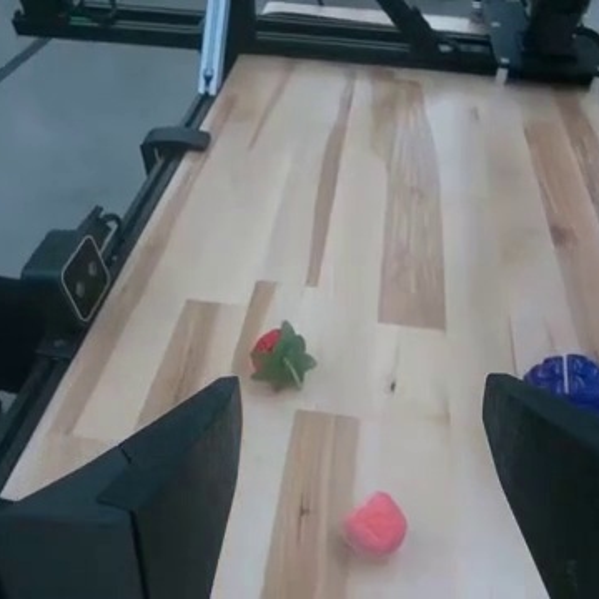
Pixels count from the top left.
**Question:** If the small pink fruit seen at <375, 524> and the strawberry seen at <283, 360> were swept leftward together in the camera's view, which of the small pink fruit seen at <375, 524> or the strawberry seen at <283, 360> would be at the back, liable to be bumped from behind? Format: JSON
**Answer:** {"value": "the small pink fruit"}

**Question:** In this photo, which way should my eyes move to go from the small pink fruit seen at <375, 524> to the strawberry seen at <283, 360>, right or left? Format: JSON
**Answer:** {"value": "left"}

